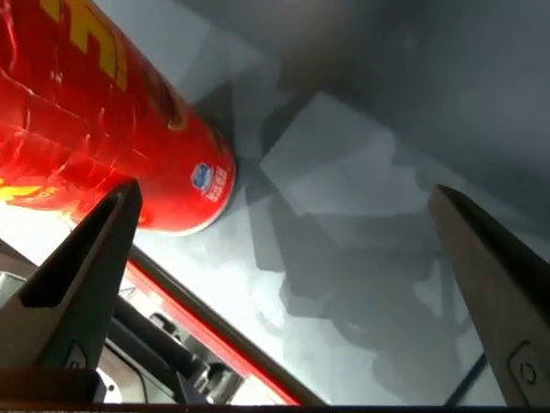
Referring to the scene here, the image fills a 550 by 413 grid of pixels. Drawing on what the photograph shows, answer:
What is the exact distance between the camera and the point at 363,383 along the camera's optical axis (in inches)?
7.89

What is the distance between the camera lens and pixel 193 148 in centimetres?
16.5

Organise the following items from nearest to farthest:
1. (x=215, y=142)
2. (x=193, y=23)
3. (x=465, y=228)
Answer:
(x=465, y=228) < (x=215, y=142) < (x=193, y=23)

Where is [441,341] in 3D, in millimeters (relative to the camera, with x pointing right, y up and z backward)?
(88, -71, -200)

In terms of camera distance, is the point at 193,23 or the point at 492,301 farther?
the point at 193,23

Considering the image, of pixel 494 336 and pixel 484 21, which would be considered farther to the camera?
pixel 484 21

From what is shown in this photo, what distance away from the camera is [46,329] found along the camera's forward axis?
0.067 meters

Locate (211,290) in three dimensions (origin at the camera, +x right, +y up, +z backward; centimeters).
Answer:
(-3.8, -5.0, -21.9)

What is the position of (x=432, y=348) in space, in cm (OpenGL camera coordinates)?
(8.3, -7.5, -19.9)

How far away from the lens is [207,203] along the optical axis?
19.8 centimetres

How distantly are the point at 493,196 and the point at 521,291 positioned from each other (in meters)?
0.148

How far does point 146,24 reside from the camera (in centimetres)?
24.5

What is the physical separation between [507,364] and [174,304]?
173 mm

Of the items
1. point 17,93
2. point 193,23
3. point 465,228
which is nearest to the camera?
point 17,93

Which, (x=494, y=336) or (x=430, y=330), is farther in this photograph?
(x=430, y=330)

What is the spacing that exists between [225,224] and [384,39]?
14.9 cm

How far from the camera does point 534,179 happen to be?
0.208 meters

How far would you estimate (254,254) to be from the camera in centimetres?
21.9

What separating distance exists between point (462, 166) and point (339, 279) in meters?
0.094

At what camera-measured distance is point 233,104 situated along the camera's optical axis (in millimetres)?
234

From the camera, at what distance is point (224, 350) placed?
8.28 inches

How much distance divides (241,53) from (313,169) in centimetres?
8.9

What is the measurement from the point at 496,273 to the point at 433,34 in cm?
18.8
